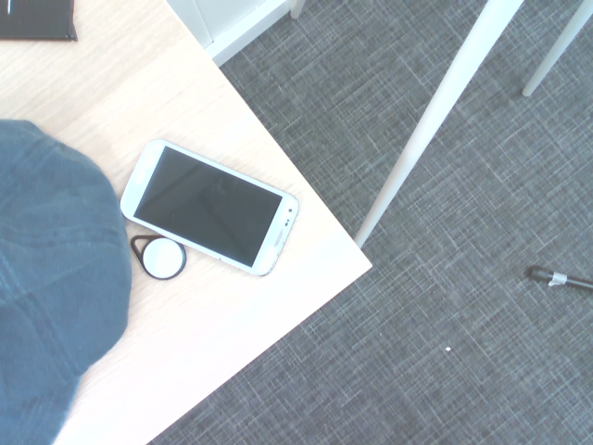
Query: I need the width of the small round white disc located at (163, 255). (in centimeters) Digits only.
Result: 3.0
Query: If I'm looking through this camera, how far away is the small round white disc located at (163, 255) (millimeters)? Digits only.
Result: 430
